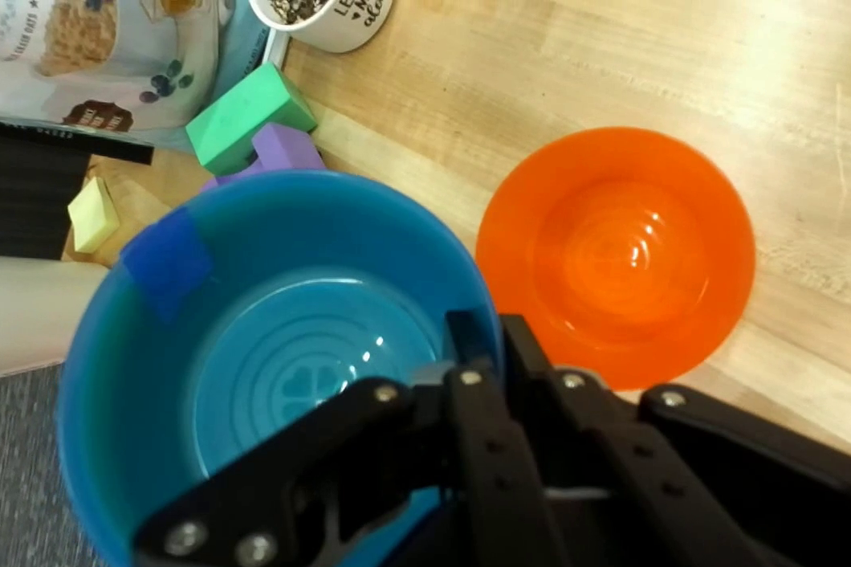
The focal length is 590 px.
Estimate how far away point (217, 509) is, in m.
0.086
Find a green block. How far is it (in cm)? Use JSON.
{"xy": [251, 119], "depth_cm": 38.0}
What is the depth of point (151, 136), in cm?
41.6
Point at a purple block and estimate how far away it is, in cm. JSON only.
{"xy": [288, 148], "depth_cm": 36.4}
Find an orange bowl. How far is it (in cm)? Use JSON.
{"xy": [620, 249], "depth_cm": 31.1}
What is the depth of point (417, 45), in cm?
37.5
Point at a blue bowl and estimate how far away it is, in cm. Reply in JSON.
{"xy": [295, 344], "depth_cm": 20.3}
